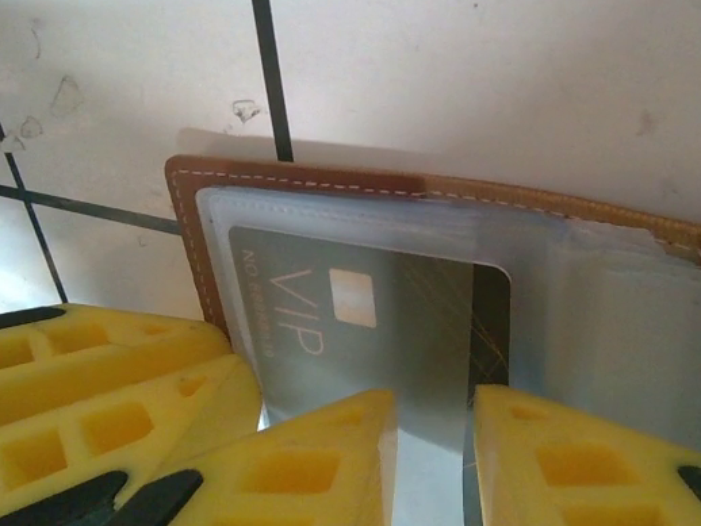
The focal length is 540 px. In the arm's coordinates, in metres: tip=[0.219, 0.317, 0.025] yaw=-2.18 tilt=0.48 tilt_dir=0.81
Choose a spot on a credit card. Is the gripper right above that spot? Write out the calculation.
Credit card: pixel (398, 323)
Going straight down, the gripper lands at: (443, 405)
Gap right in the picture ≈ -0.008 m
Gap up in the picture ≈ 0.015 m
Picture right, in the arm's axes = (cos(yaw), sin(yaw)) = (cos(-2.18), sin(-2.18)) = (-0.572, -0.820)
Picture up, in the arm's axes = (-sin(yaw), cos(yaw)) = (0.820, -0.572)
Move = gap right × picture right + gap up × picture up = -0.008 × (-0.572, -0.820) + 0.015 × (0.820, -0.572) = (0.017, -0.002) m
Goal = tip + move = (0.219, 0.317) + (0.017, -0.002) = (0.236, 0.315) m
Length of the move = √(0.017² + (-0.002)²) = 0.017 m
Lined up (within 0.02 m)? 0.017 < 0.02, so yes
